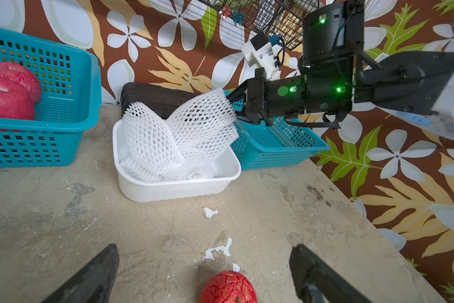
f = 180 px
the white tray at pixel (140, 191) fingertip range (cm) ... 20.0
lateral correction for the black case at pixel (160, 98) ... left
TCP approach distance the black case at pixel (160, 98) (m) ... 0.390
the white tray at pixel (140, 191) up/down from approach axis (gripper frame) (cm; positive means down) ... 7.9
